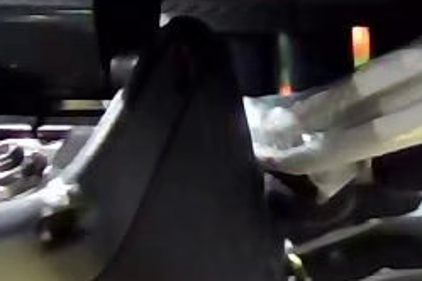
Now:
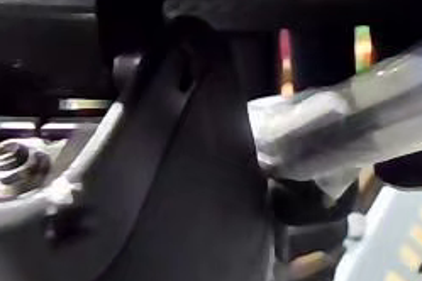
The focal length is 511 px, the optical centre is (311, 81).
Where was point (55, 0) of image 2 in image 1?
on the gripper
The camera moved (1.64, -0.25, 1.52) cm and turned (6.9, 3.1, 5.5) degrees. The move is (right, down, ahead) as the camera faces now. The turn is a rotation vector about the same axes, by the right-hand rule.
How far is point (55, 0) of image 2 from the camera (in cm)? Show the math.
In image 1: it moves with the camera, so can't triangulate
Depth by eye ≈ 5.9 cm
